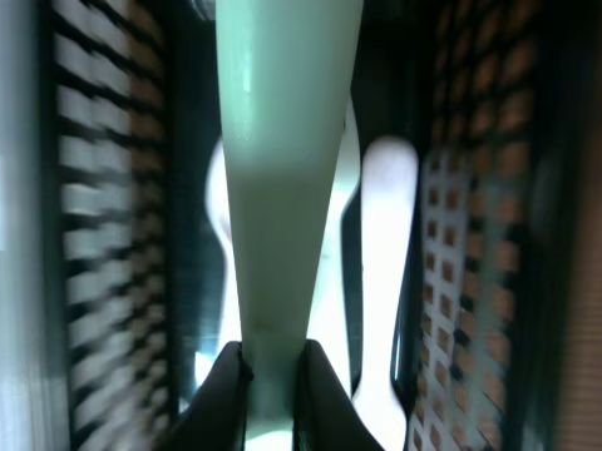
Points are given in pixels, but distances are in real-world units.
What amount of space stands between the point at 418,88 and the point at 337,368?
0.115 meters

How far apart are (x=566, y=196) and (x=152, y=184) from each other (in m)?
0.167

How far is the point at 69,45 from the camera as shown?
9.9 cm

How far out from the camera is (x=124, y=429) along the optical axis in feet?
0.444

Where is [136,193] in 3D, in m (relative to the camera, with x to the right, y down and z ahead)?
(-0.058, -0.011, 0.138)

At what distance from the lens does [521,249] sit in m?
0.110

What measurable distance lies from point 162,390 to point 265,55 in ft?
0.476

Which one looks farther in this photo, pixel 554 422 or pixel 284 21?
pixel 554 422

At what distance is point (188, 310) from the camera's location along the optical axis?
16.8cm

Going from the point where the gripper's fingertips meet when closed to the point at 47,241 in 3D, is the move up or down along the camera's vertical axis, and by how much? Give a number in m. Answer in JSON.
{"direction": "up", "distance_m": 0.031}

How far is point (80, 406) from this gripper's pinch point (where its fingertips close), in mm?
59

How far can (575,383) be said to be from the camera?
18.8cm

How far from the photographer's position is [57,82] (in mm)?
95

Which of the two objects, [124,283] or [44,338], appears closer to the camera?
[44,338]

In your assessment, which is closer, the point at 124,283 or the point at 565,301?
the point at 124,283

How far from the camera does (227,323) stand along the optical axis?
0.167 meters

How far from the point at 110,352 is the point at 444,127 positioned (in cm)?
13.6

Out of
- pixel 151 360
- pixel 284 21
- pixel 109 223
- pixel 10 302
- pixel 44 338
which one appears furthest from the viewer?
pixel 10 302

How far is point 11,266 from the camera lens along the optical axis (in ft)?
0.569

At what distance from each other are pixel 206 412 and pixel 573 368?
0.184 metres

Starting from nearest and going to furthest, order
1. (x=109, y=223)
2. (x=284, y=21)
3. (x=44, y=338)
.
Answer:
1. (x=284, y=21)
2. (x=44, y=338)
3. (x=109, y=223)

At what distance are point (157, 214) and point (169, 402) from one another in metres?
0.083

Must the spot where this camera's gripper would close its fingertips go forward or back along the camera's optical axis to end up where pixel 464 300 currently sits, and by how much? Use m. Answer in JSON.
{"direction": "forward", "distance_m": 0.039}

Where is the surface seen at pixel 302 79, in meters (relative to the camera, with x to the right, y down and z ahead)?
(0.000, -0.025, 0.070)

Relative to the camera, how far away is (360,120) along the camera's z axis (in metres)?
0.161

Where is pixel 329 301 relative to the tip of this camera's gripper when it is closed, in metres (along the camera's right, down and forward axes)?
(0.019, -0.004, 0.068)

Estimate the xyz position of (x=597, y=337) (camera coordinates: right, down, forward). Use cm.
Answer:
(12.7, 4.8, 18.5)
